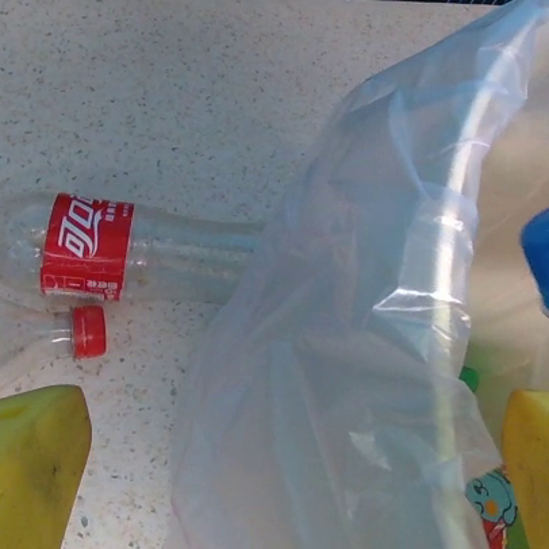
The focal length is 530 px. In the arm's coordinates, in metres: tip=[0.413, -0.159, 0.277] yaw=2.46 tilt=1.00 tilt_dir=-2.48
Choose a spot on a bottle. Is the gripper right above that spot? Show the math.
Bottle: pixel (62, 244)
Going straight down, the gripper lands at: (146, 476)
Gap right in the image: about -0.068 m
Gap up in the image: about 0.115 m
Image right, in the arm's axes = (cos(yaw), sin(yaw)) = (cos(2.46), sin(2.46)) = (-0.777, 0.630)
Image up, in the arm's axes = (-sin(yaw), cos(yaw)) = (-0.630, -0.777)
Move = gap right * image right + gap up * image up = -0.068 * (-0.777, 0.630) + 0.115 * (-0.630, -0.777) = (-0.020, -0.132) m
Target = tip + move = (0.413, -0.159) + (-0.020, -0.132) = (0.393, -0.291) m
Distance to move = sqrt((-0.020)^2 + (-0.132)^2) = 0.134 m
Lined up (within 0.02 m)? 0.134 >= 0.02, so no
